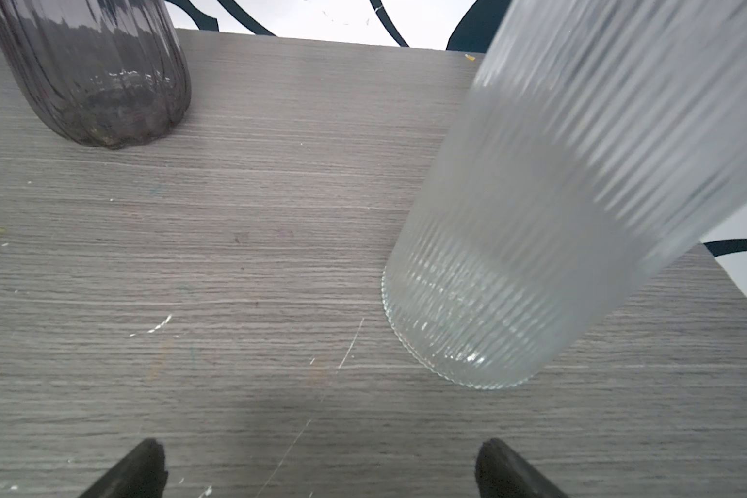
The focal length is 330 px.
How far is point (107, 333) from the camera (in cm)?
15.3
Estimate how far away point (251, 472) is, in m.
0.126
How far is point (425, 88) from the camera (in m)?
0.311
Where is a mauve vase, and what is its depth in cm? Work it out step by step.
Pixel: (89, 60)
Edges: (13, 75), (169, 16)
Apparent span = sqrt((169 - 13)**2 + (75 - 16)**2) = 167 px
Real span ~ 9.5 cm
Distance from the camera = focal length * real span / apparent span = 330 * 9.5 / 167 = 18.8 cm
